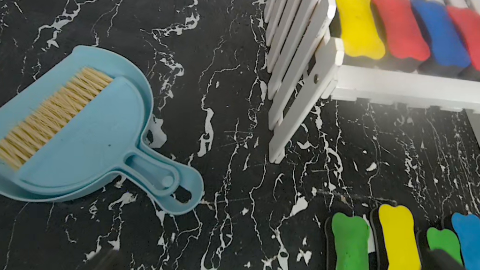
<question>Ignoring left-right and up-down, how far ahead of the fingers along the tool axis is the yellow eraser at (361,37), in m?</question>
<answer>0.164</answer>
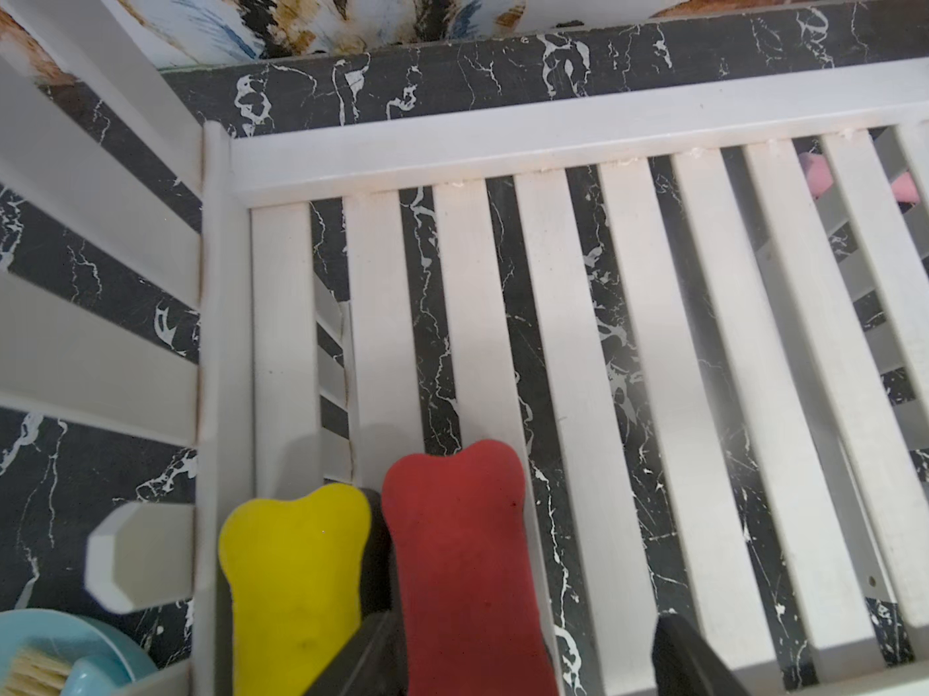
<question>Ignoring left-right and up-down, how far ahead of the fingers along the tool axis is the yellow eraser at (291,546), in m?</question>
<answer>0.019</answer>
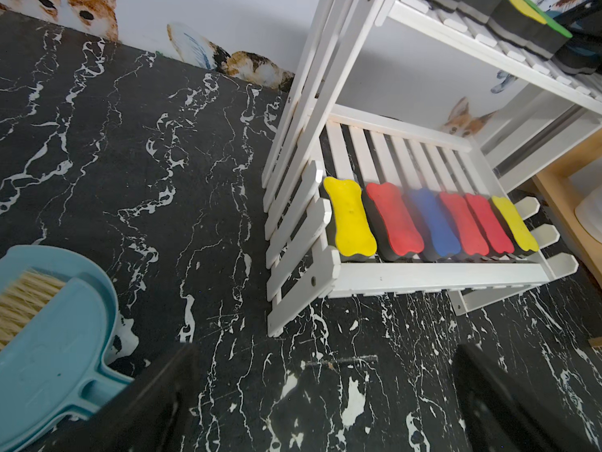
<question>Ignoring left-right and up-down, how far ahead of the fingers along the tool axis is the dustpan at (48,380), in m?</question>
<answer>0.061</answer>
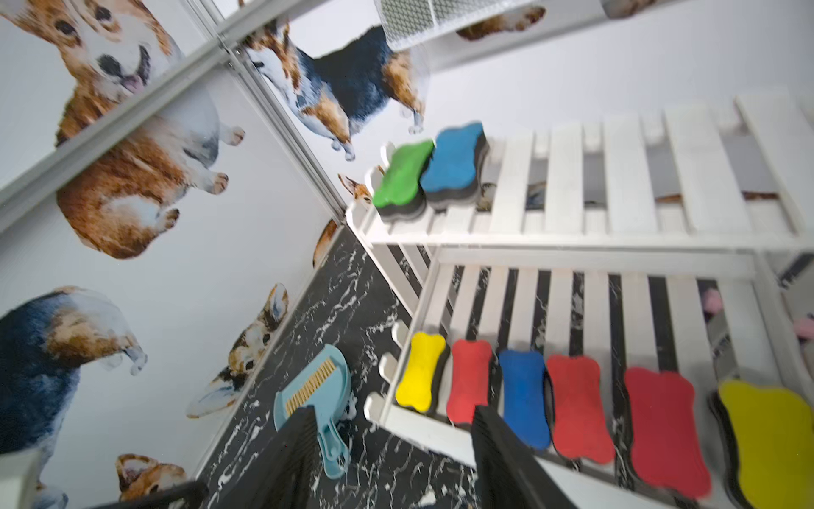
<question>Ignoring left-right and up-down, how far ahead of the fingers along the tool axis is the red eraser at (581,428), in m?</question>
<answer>0.073</answer>
